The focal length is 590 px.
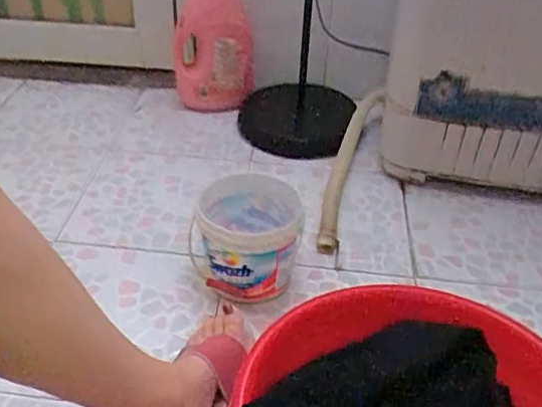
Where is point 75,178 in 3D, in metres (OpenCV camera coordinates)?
(-0.345, -0.044, 1.041)

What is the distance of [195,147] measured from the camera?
114.1cm

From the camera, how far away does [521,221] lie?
0.958 meters

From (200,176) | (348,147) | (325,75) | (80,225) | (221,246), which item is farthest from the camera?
(325,75)

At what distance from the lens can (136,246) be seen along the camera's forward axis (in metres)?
0.936

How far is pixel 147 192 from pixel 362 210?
0.378 meters

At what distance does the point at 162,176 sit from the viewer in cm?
109.4

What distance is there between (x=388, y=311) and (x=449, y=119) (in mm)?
410

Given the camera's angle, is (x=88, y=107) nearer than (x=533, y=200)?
No

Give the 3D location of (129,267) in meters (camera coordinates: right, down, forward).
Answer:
(-0.217, 0.098, 0.896)

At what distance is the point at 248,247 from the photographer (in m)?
0.803

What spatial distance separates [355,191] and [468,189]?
0.651 feet

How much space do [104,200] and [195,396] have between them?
0.487 meters

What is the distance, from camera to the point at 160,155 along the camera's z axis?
3.694ft

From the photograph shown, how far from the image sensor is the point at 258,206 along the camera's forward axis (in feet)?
2.848

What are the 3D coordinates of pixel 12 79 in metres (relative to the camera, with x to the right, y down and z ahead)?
(-0.557, -0.266, 1.273)

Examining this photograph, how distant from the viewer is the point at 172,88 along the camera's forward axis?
1277mm

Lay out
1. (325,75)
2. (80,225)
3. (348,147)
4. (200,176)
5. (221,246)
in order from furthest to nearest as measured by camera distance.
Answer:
(325,75), (348,147), (200,176), (80,225), (221,246)

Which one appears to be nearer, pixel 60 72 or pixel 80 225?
pixel 80 225

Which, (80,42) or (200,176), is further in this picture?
(80,42)

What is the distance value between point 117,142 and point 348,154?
1.498ft

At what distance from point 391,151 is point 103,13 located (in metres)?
0.669

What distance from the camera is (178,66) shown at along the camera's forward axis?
4.261 ft
